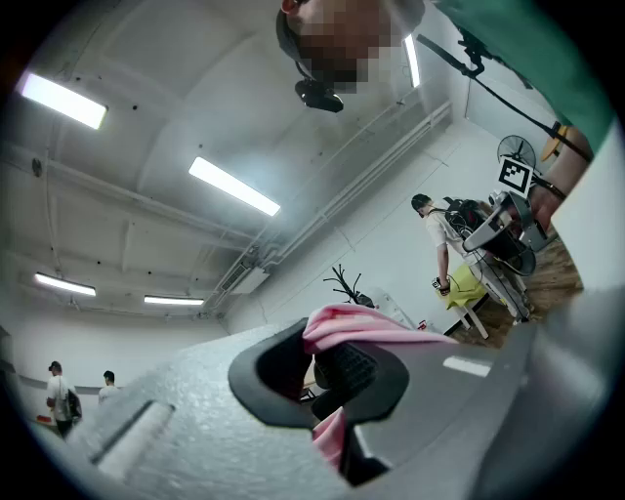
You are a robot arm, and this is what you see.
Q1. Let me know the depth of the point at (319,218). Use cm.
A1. I'd say 261.2 cm.

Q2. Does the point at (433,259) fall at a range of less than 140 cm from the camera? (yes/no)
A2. No

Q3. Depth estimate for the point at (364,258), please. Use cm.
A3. Depth: 256.9 cm.

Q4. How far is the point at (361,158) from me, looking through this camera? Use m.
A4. That's 2.819 m.

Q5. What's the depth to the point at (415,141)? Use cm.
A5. About 204.2 cm from the camera.

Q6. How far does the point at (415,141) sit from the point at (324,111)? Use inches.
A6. roughly 68.7 in

